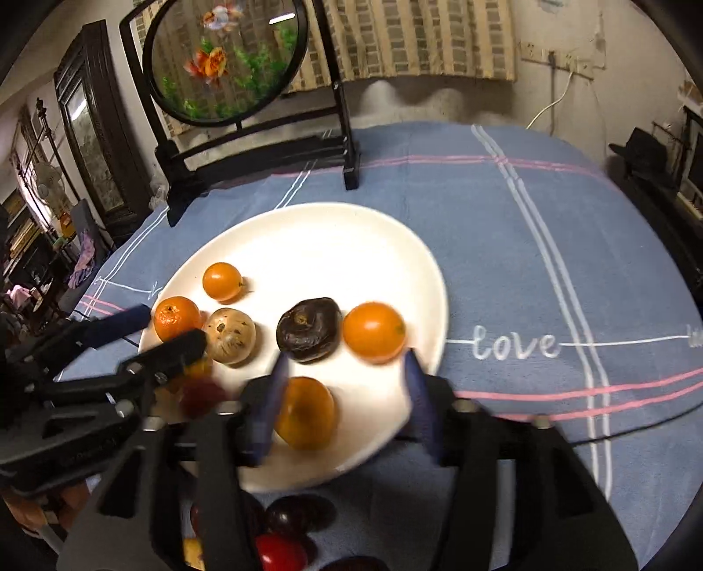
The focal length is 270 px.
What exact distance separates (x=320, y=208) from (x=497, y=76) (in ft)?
2.67

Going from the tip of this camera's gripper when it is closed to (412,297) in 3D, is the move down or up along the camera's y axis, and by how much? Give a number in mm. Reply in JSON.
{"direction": "up", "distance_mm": 29}

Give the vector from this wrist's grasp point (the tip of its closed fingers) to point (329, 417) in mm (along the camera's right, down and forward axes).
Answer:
(-11, 32, 1)

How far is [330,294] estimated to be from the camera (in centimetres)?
21.9

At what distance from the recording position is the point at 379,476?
0.12 m

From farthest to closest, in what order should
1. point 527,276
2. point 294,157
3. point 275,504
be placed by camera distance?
point 294,157 > point 527,276 > point 275,504

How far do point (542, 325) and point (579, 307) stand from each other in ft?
0.14

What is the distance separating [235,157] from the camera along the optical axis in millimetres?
403

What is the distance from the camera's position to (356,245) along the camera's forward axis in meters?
0.24

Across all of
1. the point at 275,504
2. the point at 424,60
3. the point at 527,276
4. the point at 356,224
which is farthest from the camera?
the point at 424,60

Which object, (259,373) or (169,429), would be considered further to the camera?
(259,373)

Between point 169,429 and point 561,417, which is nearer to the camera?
point 169,429

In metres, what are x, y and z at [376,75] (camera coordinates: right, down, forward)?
(0.099, -0.729, 0.719)

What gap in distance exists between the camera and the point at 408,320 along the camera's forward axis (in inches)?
7.05

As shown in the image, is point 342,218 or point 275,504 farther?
point 342,218

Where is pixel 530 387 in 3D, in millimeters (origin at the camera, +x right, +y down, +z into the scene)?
(115, 64, 134)

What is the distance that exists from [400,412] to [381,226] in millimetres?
154

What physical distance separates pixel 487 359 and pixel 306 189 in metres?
0.33

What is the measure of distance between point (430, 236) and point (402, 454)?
7.48 inches

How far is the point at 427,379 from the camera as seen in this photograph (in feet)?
0.31

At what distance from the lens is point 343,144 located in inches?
14.54

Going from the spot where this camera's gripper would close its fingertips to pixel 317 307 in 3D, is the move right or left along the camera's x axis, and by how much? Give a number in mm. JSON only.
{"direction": "left", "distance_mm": 22}

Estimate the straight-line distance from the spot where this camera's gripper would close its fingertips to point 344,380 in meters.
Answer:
0.04

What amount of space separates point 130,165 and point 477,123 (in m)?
1.68

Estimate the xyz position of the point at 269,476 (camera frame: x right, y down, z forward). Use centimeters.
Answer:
(-4.2, 10.2, 11.5)

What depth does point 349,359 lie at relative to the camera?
0.18 m

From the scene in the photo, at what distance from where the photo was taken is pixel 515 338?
158 millimetres
